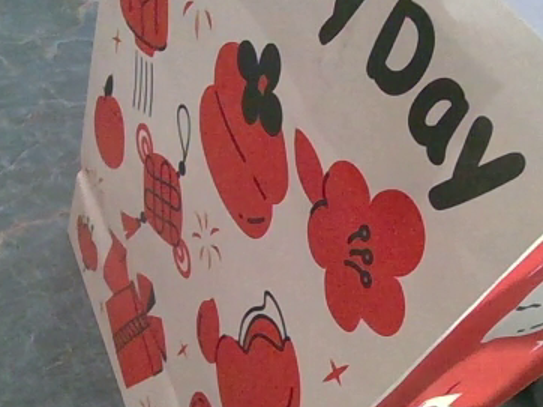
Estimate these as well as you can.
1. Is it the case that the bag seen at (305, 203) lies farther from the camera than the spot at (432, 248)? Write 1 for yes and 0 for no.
1
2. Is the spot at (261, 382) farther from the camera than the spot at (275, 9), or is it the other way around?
The spot at (261, 382)
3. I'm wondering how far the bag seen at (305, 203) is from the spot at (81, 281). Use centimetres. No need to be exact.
23 cm
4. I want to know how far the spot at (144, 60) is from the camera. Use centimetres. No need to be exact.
23 cm
